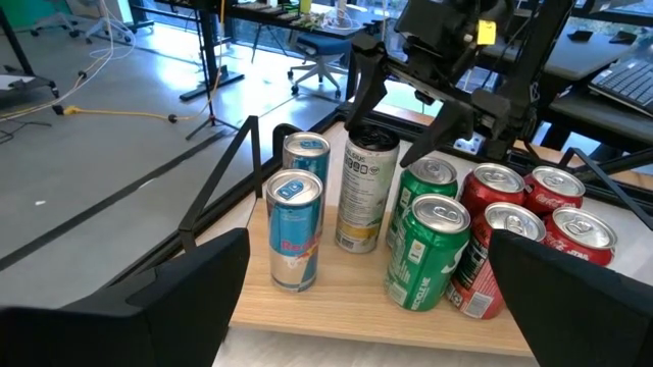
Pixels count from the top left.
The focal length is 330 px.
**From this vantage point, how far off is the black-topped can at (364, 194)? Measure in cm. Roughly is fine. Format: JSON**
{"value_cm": 36}

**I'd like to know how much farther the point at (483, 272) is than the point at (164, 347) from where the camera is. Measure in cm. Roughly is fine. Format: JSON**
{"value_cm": 25}

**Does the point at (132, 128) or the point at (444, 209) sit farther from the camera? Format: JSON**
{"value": "point at (132, 128)"}

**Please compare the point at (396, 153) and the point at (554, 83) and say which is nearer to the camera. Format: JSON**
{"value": "point at (396, 153)"}

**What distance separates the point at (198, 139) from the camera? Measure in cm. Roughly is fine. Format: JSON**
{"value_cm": 235}

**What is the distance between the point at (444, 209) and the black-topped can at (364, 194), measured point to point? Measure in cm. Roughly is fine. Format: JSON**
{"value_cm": 9}

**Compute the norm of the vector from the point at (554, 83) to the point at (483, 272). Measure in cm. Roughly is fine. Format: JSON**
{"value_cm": 75}

